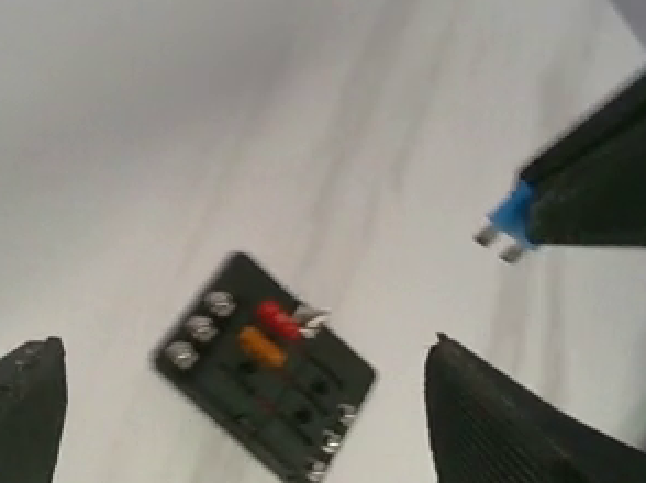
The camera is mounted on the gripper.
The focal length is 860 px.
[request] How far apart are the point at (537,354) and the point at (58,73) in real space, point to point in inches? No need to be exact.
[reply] 11
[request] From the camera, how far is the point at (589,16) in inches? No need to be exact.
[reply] 25
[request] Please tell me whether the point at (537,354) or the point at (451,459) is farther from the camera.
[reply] point at (537,354)
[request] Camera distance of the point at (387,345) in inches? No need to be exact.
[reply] 16
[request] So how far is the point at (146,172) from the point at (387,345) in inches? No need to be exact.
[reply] 5
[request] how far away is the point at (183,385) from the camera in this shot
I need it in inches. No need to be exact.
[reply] 13
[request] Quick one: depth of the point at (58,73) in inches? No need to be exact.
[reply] 14
